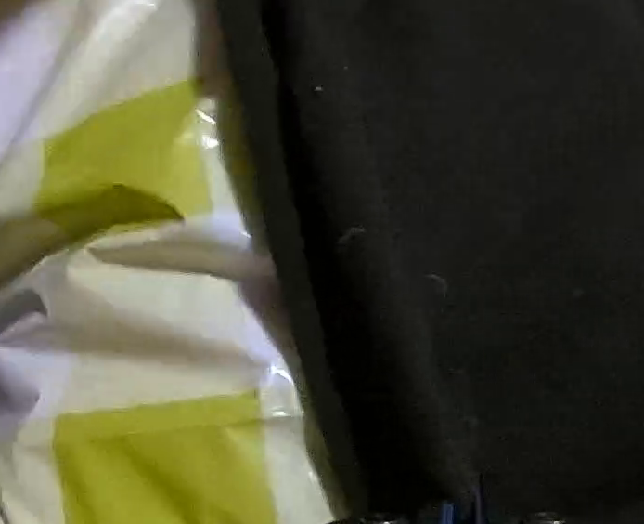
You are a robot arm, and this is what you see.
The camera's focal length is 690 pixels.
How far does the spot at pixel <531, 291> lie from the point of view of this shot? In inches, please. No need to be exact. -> Roughly 6 in.
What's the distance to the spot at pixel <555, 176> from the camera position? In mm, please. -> Its depth is about 179 mm.
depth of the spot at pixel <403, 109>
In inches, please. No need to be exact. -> It's roughly 7 in from the lens.
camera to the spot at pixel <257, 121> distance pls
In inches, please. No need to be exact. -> Close to 7 in.
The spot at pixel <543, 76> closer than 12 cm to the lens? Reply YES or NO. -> NO
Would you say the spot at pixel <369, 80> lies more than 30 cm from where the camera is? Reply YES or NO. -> NO
